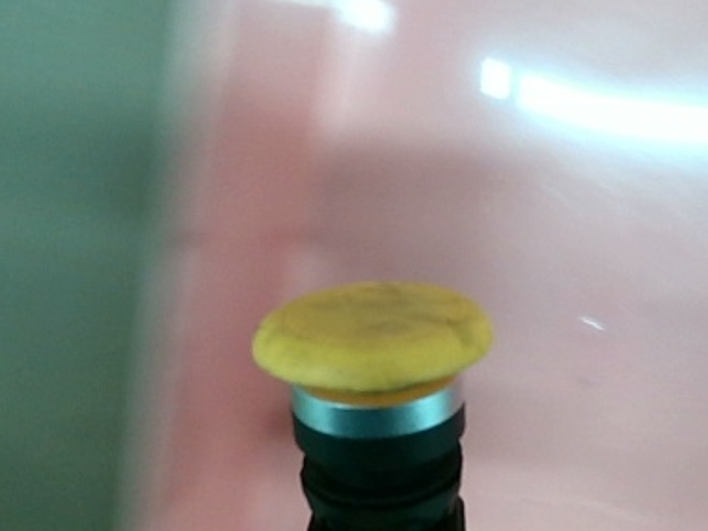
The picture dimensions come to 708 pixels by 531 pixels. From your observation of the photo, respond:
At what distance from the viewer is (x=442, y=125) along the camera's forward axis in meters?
0.254

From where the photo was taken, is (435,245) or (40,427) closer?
(435,245)

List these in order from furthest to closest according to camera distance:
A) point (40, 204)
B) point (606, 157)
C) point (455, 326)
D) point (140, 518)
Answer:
1. point (140, 518)
2. point (40, 204)
3. point (606, 157)
4. point (455, 326)

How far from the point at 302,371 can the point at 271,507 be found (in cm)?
19.8

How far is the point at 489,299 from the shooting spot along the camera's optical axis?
0.263 metres

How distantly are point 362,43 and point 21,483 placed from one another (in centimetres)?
22.5

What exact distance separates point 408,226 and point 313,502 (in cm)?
15.6

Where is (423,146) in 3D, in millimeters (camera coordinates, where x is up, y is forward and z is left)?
(42, 257, -25)

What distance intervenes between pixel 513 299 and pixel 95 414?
172 mm

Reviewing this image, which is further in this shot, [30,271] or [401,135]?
[30,271]

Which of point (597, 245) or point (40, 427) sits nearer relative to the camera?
point (597, 245)

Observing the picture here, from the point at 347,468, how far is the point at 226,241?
17.1cm

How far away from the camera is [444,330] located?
121 millimetres

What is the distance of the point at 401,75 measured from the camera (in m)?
0.253

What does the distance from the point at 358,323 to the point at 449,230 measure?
143 millimetres

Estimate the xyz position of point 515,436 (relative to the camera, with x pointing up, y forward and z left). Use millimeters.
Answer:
(-67, 271, -63)

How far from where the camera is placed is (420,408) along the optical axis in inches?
4.43

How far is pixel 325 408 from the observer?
113 mm

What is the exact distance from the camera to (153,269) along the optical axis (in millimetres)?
282

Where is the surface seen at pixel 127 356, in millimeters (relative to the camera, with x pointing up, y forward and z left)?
(-36, 291, 87)

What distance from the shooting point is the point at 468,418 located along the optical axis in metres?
0.273

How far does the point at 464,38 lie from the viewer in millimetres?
247

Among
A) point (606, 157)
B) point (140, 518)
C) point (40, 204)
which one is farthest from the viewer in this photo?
point (140, 518)
